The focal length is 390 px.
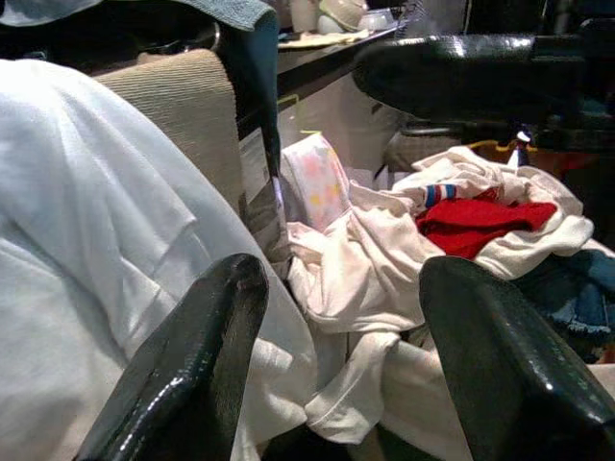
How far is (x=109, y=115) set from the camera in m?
0.186

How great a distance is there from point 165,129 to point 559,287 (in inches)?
15.58

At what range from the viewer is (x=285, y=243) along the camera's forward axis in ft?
1.440

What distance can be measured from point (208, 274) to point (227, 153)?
9.67 inches

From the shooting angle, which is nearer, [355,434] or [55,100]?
[55,100]

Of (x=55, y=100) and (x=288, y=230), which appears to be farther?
(x=288, y=230)

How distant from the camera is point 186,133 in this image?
27.7 centimetres

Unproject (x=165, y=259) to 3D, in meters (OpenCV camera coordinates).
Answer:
(-0.071, 0.014, 0.191)

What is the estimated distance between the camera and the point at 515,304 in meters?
0.070

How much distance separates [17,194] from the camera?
15.3cm

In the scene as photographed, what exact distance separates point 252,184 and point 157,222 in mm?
219

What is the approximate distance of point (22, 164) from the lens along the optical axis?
15.5cm

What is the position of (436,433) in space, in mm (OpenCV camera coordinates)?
(134, 214, 411)

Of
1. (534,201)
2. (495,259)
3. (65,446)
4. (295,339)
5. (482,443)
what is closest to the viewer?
(482,443)

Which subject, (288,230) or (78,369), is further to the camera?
(288,230)

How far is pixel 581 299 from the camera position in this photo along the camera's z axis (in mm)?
386

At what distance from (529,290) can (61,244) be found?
40.6cm

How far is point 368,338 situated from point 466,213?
183mm

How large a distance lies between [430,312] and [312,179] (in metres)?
0.686

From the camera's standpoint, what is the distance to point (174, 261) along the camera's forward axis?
193 millimetres

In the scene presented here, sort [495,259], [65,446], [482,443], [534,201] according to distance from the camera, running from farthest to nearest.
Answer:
[534,201], [495,259], [65,446], [482,443]

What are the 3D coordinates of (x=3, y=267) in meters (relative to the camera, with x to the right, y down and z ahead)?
(-0.115, 0.013, 0.145)

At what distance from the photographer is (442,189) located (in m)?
0.491
